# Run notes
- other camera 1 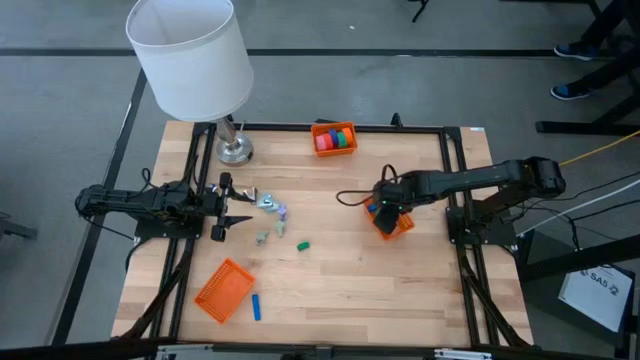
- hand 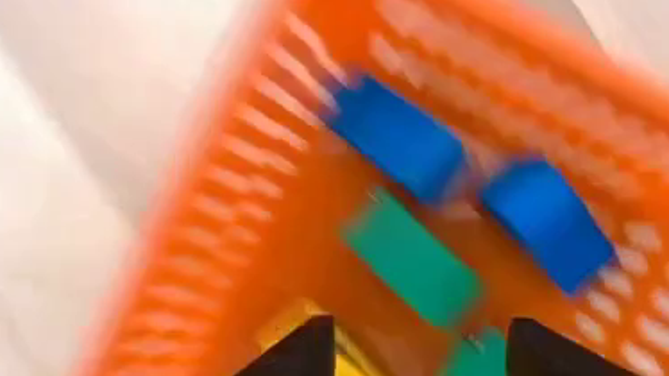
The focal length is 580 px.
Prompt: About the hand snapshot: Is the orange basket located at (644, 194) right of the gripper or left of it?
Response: right

